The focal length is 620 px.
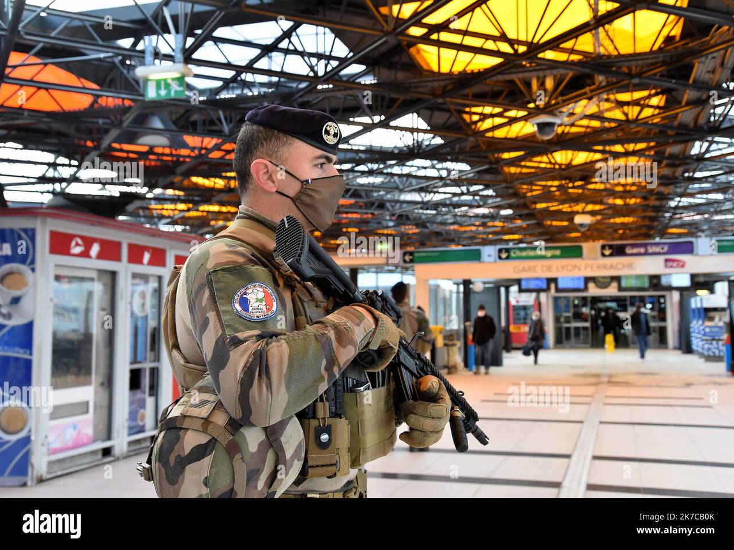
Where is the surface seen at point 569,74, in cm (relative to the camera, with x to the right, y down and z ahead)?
(399, -395, 1219)

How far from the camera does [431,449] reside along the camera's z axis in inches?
295

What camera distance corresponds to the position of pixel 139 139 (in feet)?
51.5

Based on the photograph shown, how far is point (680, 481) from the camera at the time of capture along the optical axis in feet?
19.1

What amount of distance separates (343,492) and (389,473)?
4.98 meters

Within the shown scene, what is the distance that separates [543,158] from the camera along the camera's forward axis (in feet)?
65.8

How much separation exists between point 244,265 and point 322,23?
8884 mm

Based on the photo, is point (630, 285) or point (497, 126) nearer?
point (497, 126)

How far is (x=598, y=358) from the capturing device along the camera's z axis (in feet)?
79.3

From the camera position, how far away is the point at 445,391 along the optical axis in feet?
5.65

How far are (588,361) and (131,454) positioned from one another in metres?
18.8

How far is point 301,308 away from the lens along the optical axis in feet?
4.83

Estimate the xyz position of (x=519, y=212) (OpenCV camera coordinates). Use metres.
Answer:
(6.32, -2.60, 25.59)

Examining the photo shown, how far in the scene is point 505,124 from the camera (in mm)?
14383

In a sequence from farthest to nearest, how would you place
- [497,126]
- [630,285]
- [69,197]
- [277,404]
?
[630,285] > [69,197] > [497,126] > [277,404]

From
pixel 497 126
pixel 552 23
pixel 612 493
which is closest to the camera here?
pixel 612 493

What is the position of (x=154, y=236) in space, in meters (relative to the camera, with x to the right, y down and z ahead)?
(-2.56, -0.46, 7.47)

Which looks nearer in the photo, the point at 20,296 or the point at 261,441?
the point at 261,441

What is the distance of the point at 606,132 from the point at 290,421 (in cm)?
1569

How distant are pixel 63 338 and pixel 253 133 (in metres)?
5.59

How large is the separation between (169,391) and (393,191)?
17.0m

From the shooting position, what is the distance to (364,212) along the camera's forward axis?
88.4ft

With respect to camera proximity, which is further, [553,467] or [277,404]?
[553,467]
